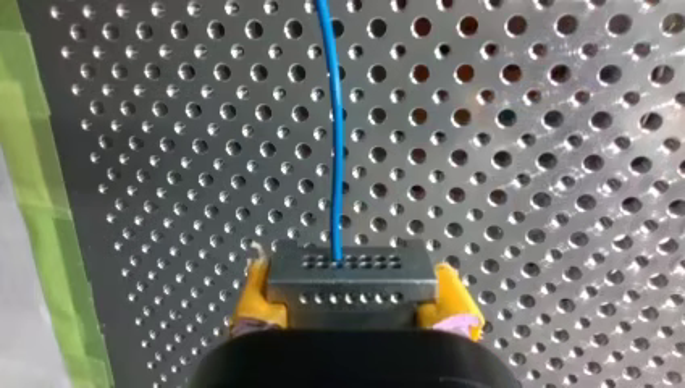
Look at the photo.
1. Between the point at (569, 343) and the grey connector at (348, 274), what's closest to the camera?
grey connector at (348, 274)
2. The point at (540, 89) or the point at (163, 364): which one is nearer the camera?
point at (540, 89)
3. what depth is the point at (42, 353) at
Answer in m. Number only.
0.389
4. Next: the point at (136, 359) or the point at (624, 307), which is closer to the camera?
point at (624, 307)
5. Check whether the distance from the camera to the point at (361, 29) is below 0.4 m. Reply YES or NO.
YES
